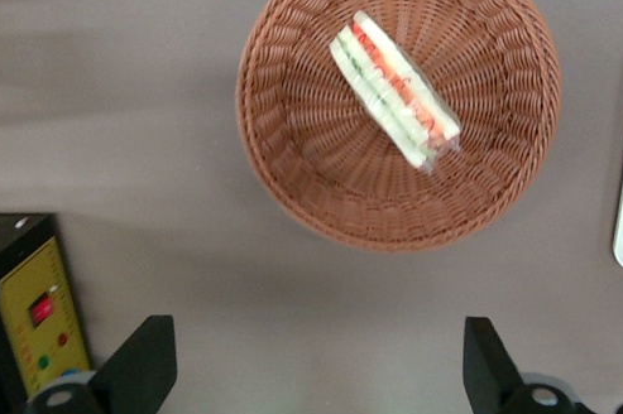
Q1. Lateral offset, tool tip to the triangular white-bread sandwich at (427,97)?
A. left 7 centimeters
B. right 7 centimeters
A1. B

Q2. In gripper-forward terms, how far away is the triangular white-bread sandwich at (427,97) from the tips?
A. 49 centimeters
B. 101 centimeters
C. 24 centimeters
A2. C

